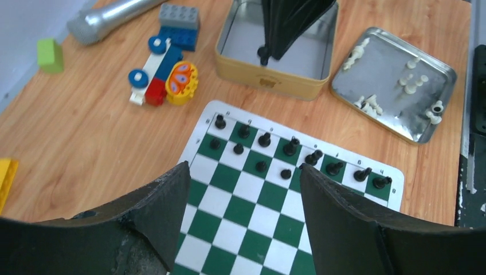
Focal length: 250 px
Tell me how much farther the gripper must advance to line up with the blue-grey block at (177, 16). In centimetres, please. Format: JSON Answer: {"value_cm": 34.3}
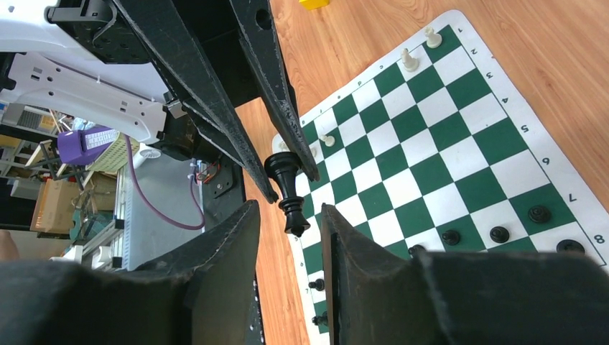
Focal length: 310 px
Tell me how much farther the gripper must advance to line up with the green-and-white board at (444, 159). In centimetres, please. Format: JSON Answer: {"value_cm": 14.8}
